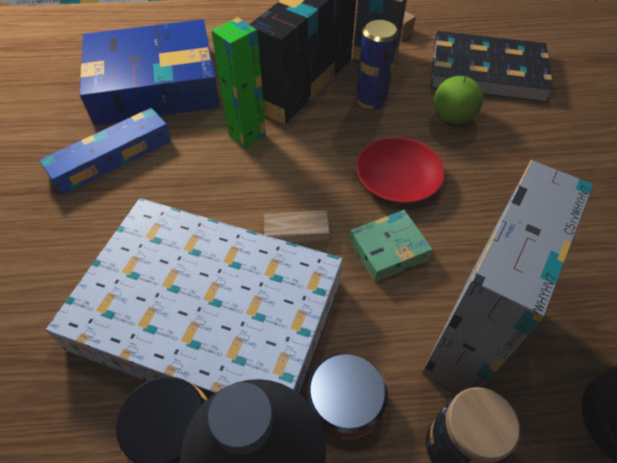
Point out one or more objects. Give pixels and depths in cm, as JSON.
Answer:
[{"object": "bowl", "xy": [399, 169], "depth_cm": 74.6}, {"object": "box", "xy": [147, 71], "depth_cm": 78.7}]

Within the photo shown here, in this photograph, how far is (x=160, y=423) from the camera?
0.43 meters

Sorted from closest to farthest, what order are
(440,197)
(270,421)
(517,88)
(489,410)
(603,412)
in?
(270,421) < (489,410) < (603,412) < (440,197) < (517,88)

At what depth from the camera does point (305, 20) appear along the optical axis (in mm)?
709

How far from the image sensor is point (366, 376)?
52.9 centimetres

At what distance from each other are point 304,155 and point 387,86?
17.9 cm

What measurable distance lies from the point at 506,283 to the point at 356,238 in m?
0.27

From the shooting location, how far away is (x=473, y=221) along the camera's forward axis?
2.280 feet

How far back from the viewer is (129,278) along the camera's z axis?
22.50 inches

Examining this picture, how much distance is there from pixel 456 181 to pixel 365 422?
39.1 centimetres

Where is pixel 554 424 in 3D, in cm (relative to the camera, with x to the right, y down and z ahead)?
(26.4, 20.8, 53.5)

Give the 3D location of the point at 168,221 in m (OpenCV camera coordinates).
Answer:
(-0.174, -0.012, 0.620)

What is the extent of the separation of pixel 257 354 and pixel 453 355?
7.86 inches

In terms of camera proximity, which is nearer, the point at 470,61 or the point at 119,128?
the point at 119,128

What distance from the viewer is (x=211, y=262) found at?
0.58m

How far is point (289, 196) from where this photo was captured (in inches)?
28.30

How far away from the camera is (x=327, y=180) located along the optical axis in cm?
73.8

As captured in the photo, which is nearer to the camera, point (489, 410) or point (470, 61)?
point (489, 410)
